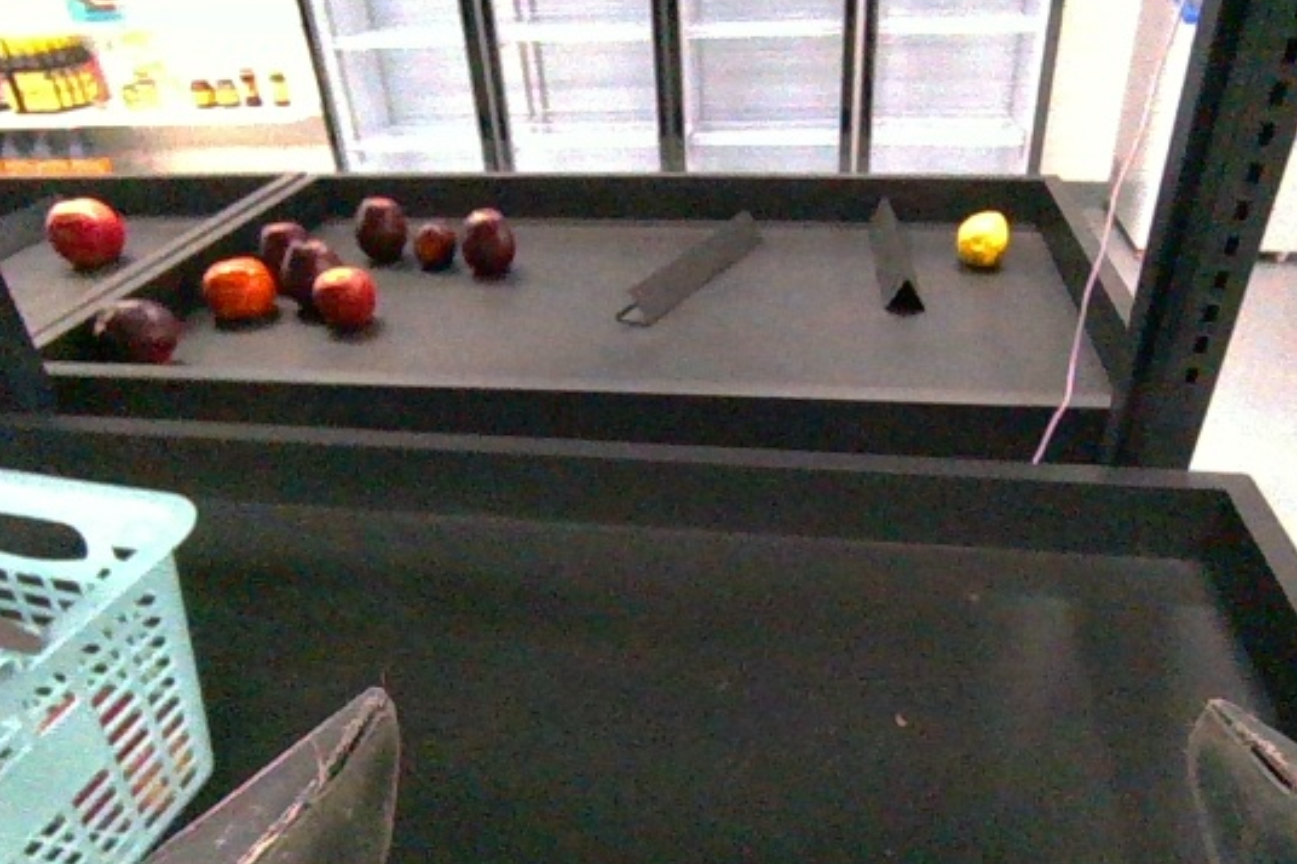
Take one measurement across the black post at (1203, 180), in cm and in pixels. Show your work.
True size ≈ 7.4 cm
Endpoints: (1167, 169), (1270, 203)
Size in the image = sqrt((1270 - 1167)^2 + (203 - 169)^2) = 108 px
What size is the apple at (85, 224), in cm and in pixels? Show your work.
True size ≈ 10.4 cm
Endpoints: (85, 199), (85, 269)
Size in the image = 269 - 199 = 70 px
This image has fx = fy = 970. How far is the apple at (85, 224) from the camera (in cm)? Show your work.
Distance = focal length * true size / size in the image = 970 * 10.4 / 70 = 144.1 cm
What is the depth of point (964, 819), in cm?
57.3
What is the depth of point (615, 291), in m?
1.28
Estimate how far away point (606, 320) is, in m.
1.20
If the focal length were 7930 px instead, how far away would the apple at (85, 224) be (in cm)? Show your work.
Distance = focal length * true size / size in the image = 7930 * 10.4 / 70 = 1178.2 cm
